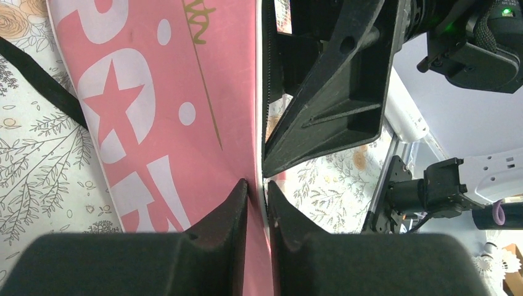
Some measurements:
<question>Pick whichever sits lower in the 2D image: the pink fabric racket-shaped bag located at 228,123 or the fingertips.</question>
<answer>the fingertips</answer>
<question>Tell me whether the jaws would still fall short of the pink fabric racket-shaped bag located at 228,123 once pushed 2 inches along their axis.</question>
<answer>no</answer>
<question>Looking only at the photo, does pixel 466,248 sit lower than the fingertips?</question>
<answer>yes</answer>
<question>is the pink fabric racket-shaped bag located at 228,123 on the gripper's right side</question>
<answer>no</answer>
